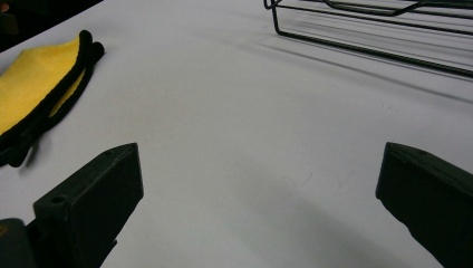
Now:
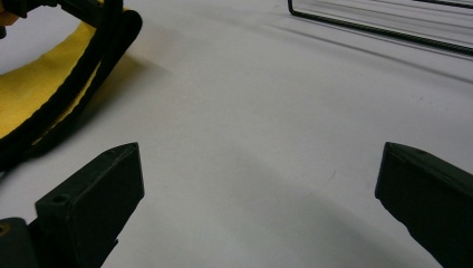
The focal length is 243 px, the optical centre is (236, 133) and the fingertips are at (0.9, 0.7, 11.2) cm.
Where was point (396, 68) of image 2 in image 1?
[369, 81]
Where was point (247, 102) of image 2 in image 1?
[235, 113]
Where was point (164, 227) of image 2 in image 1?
[158, 227]
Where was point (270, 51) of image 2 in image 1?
[257, 67]
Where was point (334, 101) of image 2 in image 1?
[313, 110]
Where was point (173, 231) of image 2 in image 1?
[166, 231]
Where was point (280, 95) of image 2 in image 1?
[265, 106]
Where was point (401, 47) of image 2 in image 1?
[374, 62]
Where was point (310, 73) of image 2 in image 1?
[293, 86]
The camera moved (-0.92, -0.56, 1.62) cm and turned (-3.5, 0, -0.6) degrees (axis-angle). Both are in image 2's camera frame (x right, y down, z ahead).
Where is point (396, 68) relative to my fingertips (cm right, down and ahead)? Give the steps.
Match in image 1: (369, 81)
Lens distortion: small
Corrected for the turn = (369, 81) rotated by (3.5, 0, 0.6) degrees = (372, 67)
Parallax in x = 372 - 396 = -24 px
Pixels from centre = 372 - 236 = 136 px
Depth = (focal length * move right - pixels from centre * move ahead) / parallax = (243 * (-0.92) - 136 * 1.62) / (-24) = (-223.56 - 220.32) / (-24) = -443.88 / (-24) = 18.5 cm
Right of the camera = (x - centre x) * depth / focal length = (396 - 236) * 18.5 / 243 = 12.2 cm
Down from the camera = (y - centre y) * depth / focal length = (68 - 133) * 18.5 / 243 = -4.9 cm
Offset = (right, down, depth) - fingertips = (12.2, -4.9, 18.5) - (0.9, 0.7, 11.2) = (11.3, -5.6, 7.3) cm
Between the fingers? no
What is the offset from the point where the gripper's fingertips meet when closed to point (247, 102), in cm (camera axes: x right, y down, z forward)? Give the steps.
Match in image 1: (235, 113)
Lens distortion: small
Corrected for the turn = (235, 113) rotated by (3.5, 0, 0.6) degrees = (235, 98)
Parallax in x = 235 - 247 = -12 px
Pixels from centre = 235 - 236 = -1 px
Depth = (focal length * move right - pixels from centre * move ahead) / parallax = (243 * (-0.92) - (-1) * 1.62) / (-12) = (-223.56 - (-1.62)) / (-12) = -221.94 / (-12) = 18.5 cm
Right of the camera = (x - centre x) * depth / focal length = (247 - 236) * 18.5 / 243 = 0.8 cm
Down from the camera = (y - centre y) * depth / focal length = (102 - 133) * 18.5 / 243 = -2.4 cm
Offset = (right, down, depth) - fingertips = (0.8, -2.4, 18.5) - (0.9, 0.7, 11.2) = (-0.1, -3.1, 7.3) cm
Between the fingers? no
